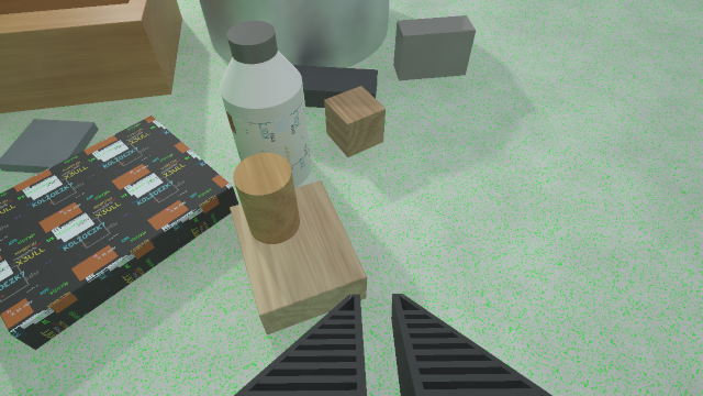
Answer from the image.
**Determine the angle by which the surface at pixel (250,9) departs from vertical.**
0°.

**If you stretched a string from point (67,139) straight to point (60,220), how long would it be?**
114 mm.

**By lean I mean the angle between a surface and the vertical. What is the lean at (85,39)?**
0°.

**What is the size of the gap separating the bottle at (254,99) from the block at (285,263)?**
25 mm.

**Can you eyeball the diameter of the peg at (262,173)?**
34 mm.

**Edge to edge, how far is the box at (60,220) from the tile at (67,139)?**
17 mm.

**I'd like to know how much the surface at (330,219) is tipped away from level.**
0°.

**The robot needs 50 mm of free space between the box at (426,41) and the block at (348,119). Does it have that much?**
Yes.

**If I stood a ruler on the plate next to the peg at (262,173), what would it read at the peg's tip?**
50 mm.

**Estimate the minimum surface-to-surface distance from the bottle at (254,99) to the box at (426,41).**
137 mm.

